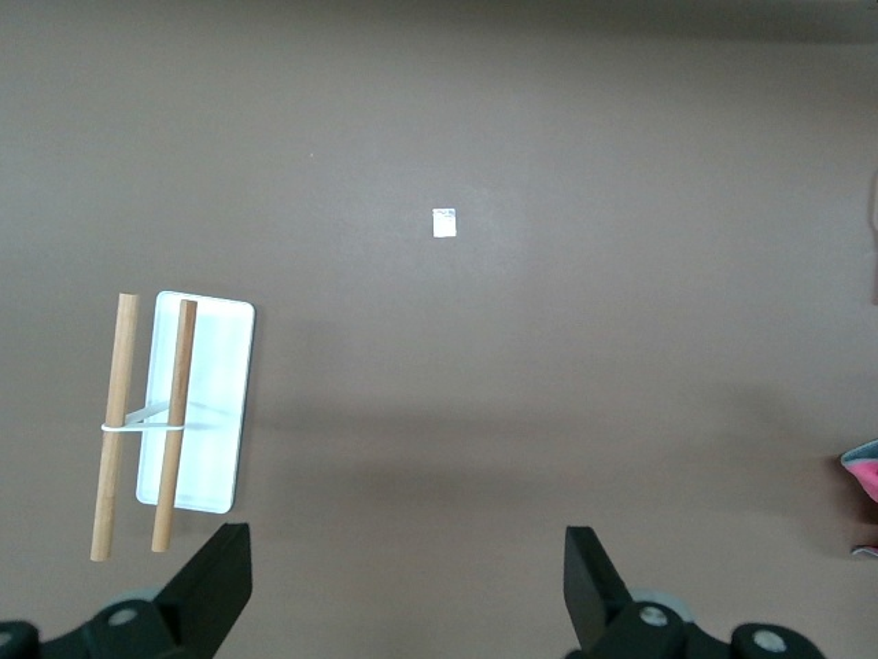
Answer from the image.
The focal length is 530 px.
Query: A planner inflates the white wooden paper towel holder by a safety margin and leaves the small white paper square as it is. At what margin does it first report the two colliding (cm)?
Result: 21.4
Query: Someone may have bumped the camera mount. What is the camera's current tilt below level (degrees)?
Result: 87
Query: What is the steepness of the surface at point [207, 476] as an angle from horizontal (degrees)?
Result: 1
